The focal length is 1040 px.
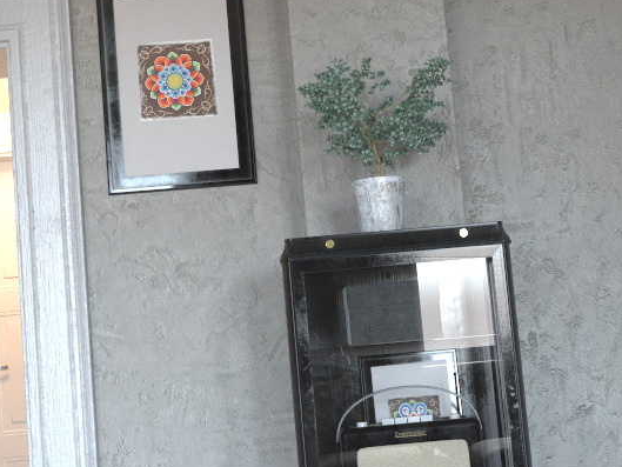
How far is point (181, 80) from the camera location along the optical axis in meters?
3.25

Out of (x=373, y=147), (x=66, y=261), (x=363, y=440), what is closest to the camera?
(x=363, y=440)

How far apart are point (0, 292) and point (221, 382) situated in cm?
236

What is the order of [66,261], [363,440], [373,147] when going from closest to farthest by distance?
[363,440], [373,147], [66,261]

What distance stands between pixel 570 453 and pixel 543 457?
0.08m

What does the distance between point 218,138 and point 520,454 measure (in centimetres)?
134

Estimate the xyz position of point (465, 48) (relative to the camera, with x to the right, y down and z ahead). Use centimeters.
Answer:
(49, -58, 327)

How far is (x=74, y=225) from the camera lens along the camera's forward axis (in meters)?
3.19

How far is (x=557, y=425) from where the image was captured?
3.17 m

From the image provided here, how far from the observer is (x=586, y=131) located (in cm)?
325

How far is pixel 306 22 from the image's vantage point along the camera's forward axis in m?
3.07

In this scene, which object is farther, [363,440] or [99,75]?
[99,75]

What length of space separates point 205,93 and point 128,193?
0.39 m

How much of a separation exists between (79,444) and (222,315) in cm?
57

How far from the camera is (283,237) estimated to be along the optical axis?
3212 millimetres

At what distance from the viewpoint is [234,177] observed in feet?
10.6

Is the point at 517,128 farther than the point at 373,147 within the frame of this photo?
Yes

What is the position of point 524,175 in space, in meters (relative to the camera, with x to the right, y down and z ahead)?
(0.67, -0.18, 3.24)

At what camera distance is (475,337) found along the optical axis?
2.57 m

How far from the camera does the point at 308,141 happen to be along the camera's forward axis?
3.04 m

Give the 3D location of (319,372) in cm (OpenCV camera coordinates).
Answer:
(2, 34, 256)

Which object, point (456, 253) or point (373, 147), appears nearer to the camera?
point (456, 253)

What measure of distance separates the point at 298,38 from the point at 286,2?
23 centimetres
